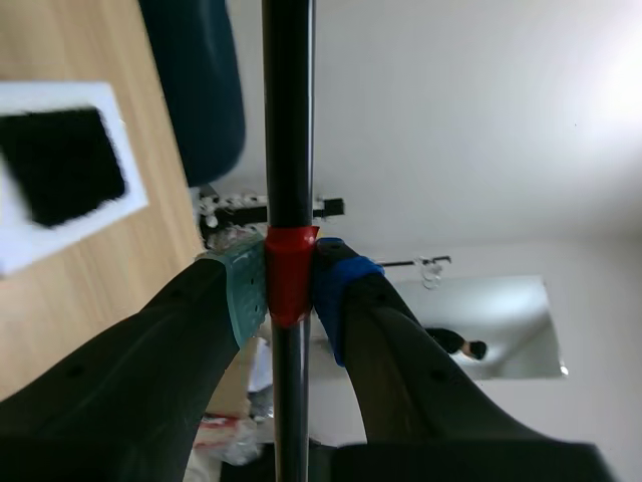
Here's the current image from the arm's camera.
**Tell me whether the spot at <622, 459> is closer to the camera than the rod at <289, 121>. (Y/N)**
N

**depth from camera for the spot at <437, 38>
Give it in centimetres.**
133.8

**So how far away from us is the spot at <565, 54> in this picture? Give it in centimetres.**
137.6

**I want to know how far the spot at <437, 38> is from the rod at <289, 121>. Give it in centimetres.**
145.3

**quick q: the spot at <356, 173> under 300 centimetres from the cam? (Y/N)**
Y

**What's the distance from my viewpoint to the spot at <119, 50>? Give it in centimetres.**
45.8

